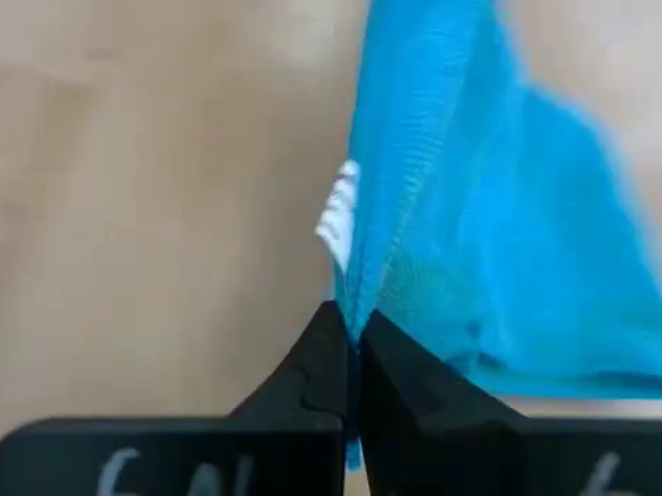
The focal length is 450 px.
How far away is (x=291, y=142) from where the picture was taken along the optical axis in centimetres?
17.3

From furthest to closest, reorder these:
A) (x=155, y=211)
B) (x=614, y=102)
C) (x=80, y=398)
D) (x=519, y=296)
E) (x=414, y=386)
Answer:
(x=614, y=102) > (x=519, y=296) > (x=155, y=211) > (x=80, y=398) > (x=414, y=386)

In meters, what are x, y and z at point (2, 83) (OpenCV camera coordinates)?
(-0.106, -0.053, 0.138)

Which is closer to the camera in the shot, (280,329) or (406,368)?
(406,368)

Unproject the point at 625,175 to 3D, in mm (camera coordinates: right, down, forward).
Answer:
(163, -40, 251)

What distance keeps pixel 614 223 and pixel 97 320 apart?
0.213 m

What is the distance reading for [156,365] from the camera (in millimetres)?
128

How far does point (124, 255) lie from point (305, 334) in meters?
0.081

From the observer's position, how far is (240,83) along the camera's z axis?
0.174 m

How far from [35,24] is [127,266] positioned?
94mm

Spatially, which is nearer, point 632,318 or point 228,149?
point 228,149

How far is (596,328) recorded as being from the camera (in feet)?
0.610

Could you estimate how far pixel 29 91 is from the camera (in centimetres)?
14.1

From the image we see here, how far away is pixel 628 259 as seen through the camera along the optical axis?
20.0 cm

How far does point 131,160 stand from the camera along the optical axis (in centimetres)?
14.6

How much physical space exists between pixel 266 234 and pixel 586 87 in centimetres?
22.5

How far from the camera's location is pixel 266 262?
0.153 meters

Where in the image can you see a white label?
[342, 219]
